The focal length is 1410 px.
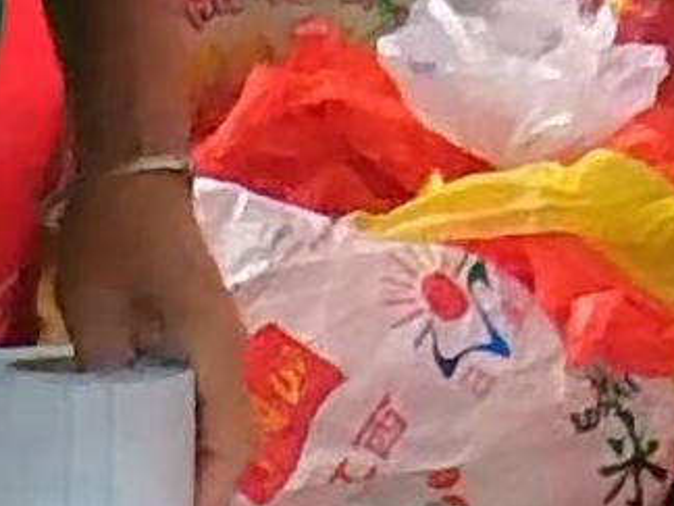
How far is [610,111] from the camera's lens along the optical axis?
116.6 cm

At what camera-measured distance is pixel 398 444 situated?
2.933ft

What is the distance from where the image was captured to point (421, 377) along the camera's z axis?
0.907m

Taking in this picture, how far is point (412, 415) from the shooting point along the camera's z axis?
0.899 metres

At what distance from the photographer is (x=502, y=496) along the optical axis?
971mm

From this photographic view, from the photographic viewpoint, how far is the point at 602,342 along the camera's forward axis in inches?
38.09

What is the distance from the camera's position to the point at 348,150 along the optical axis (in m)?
1.049

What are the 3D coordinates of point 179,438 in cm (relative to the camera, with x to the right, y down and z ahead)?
(-5.4, 6.4, 48.3)

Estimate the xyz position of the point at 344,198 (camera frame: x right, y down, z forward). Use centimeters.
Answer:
(0.6, -3.9, 103.1)

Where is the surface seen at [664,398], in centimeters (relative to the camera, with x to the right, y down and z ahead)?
(24.3, 10.8, 102.8)

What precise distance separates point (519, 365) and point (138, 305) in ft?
1.626

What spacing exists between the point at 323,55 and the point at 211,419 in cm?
64.5

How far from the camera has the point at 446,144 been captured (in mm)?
1075

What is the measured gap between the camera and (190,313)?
48.9 centimetres

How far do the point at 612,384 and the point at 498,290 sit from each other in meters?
0.112
